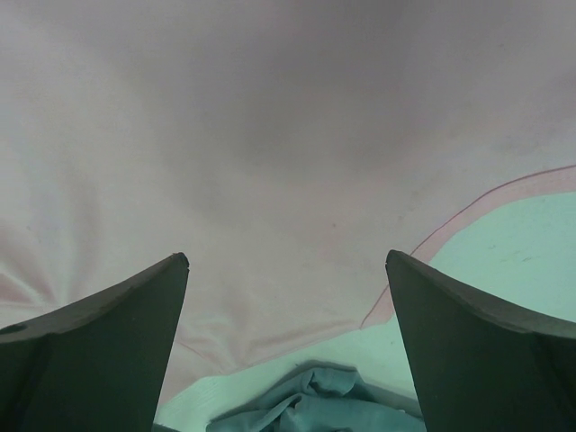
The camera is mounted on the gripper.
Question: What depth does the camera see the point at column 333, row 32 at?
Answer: 15.1 cm

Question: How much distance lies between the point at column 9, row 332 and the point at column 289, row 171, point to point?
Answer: 14.2 cm

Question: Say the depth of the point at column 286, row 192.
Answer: 20.0 cm

